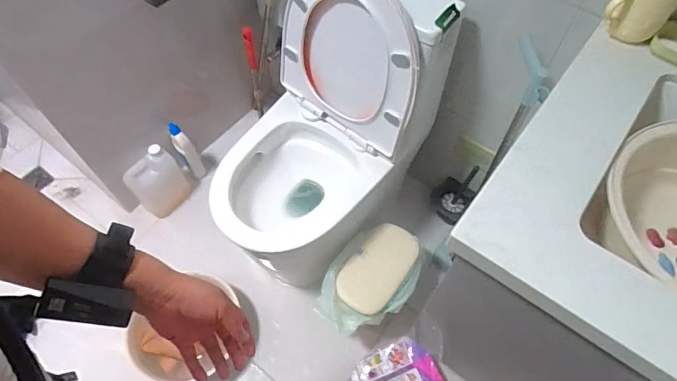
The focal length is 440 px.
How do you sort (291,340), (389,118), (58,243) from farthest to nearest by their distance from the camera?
1. (291,340)
2. (389,118)
3. (58,243)

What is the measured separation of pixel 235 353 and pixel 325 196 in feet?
2.50

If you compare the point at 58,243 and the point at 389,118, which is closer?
the point at 58,243

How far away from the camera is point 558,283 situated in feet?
1.80

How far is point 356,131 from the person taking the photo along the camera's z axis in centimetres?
111.9

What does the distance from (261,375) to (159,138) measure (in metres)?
0.84

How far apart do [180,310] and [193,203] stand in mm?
1143

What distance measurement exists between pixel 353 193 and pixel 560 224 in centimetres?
64.7

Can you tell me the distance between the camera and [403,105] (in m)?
0.96

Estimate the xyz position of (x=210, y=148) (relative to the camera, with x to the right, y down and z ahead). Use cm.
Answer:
(-48.5, -16.0, 168.0)

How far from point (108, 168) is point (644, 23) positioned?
1.39 metres

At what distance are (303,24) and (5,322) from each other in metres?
0.96

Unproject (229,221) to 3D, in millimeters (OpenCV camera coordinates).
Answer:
(-258, 73, 1046)

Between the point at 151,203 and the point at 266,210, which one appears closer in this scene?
the point at 266,210

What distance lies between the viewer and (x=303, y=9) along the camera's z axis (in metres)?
0.98

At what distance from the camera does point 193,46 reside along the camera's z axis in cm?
134.1

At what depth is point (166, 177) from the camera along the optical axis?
1438 millimetres

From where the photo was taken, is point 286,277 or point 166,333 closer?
point 166,333

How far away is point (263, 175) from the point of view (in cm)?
119.0

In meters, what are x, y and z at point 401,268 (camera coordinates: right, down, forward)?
(0.164, 0.205, 1.156)

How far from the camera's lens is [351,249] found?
1.20 m

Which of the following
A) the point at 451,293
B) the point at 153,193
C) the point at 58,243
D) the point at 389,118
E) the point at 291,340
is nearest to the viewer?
the point at 58,243

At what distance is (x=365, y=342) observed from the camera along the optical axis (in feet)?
4.15
